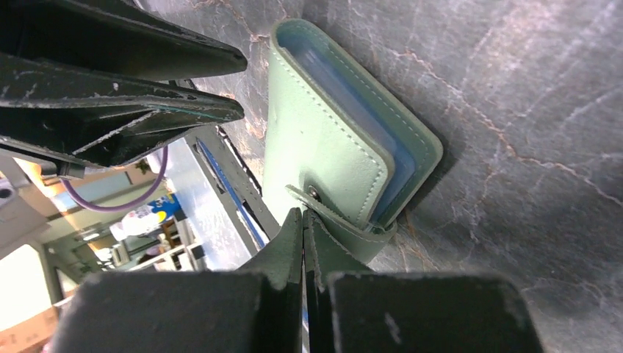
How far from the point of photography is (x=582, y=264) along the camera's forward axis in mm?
68

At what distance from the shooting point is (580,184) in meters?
0.062

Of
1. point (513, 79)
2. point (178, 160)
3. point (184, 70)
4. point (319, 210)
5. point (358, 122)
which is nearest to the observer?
point (513, 79)

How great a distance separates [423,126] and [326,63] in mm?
41

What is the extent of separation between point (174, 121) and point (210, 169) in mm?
179

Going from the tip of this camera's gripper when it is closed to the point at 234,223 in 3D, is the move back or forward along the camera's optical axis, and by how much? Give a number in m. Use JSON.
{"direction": "forward", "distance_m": 0.186}

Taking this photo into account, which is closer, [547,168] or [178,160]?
[547,168]

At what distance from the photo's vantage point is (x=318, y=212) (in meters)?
0.123

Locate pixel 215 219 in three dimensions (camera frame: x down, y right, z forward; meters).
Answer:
(0.056, -0.126, 0.423)

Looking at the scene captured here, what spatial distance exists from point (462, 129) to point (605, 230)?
1.36 inches

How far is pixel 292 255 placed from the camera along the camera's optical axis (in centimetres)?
8.8

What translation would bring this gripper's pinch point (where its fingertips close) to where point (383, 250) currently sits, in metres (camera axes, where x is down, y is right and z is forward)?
(0.013, 0.032, -0.019)

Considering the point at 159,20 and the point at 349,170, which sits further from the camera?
the point at 159,20

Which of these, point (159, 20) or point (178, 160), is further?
point (178, 160)

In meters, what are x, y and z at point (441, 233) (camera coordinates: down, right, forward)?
(0.018, 0.041, 0.100)

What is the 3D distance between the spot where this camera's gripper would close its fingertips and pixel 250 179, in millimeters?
110

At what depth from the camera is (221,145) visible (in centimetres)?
28.1

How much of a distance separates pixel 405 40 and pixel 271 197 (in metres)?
0.111

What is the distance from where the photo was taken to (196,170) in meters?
0.409

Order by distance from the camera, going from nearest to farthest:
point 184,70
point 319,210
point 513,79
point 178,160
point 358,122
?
point 513,79
point 358,122
point 319,210
point 184,70
point 178,160

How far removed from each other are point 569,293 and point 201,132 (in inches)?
12.17

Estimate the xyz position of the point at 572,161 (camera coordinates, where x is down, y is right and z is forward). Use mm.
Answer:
(-3, 52, 62)

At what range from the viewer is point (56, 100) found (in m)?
0.113

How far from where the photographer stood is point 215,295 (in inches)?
1.30

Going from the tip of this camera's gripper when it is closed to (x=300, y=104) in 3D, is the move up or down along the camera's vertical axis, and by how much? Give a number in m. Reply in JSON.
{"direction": "up", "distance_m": 0.042}

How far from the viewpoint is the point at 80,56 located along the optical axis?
147 mm

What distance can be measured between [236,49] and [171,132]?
5.2cm
